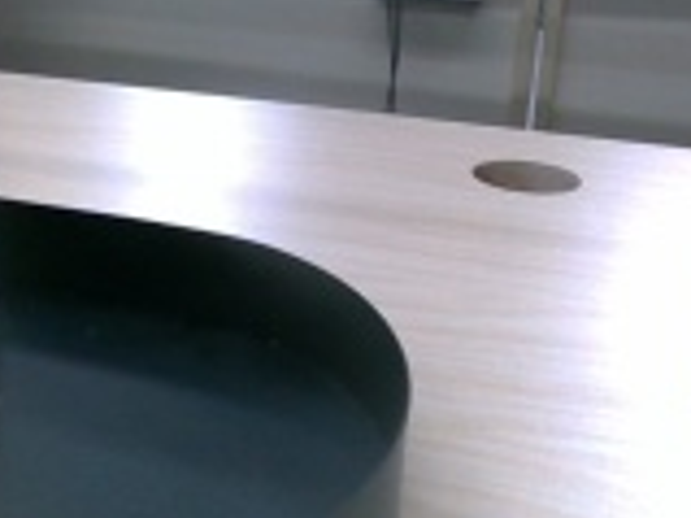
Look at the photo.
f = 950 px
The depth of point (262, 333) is 27 centimetres.
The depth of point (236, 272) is 27 centimetres.
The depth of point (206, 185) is 42 centimetres.
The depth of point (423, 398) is 26 centimetres.
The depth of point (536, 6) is 140 centimetres.
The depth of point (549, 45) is 141 centimetres.
